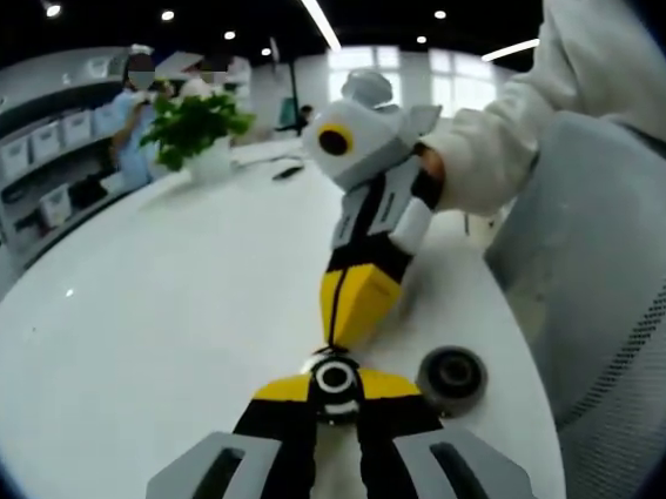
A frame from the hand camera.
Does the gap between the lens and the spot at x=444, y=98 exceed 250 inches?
No.
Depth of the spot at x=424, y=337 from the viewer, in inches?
Roughly 6.3 inches from the viewpoint.
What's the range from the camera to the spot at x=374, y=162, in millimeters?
Around 172 millimeters.
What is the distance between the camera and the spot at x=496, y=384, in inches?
Looks like 4.6 inches.
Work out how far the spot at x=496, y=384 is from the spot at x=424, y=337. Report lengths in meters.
0.063 meters or so.
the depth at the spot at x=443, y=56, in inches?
The camera is 135.6 inches from the spot at x=443, y=56.
